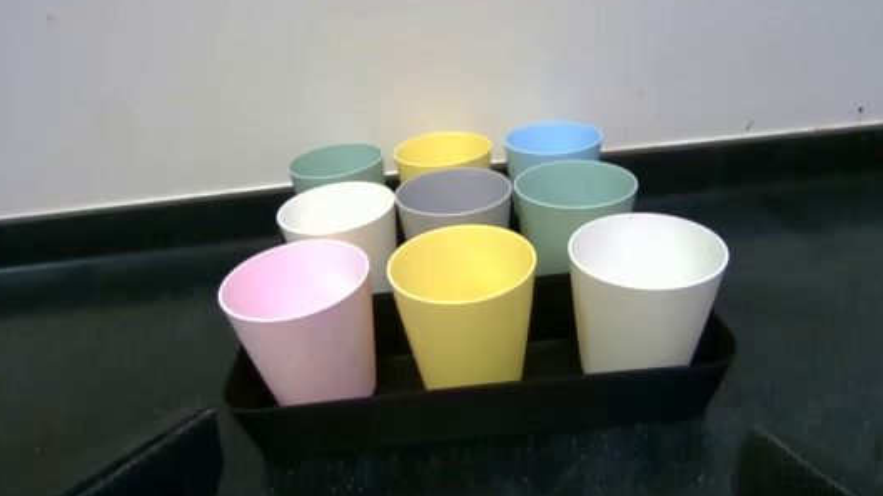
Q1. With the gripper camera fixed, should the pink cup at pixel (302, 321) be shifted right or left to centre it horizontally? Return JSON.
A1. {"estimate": "right"}

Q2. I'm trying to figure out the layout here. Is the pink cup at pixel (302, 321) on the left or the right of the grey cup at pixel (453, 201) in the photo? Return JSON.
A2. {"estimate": "left"}

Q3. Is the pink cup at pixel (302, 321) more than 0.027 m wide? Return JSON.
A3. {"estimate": true}

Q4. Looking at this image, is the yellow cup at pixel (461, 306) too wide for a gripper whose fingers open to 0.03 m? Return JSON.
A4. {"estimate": true}

